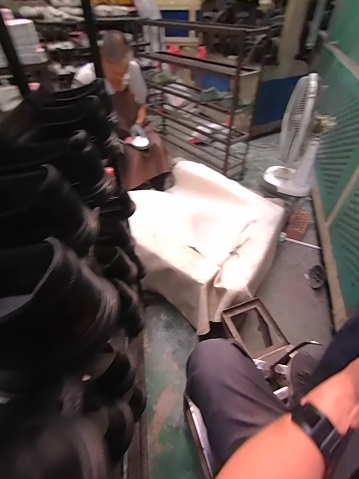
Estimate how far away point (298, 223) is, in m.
1.710
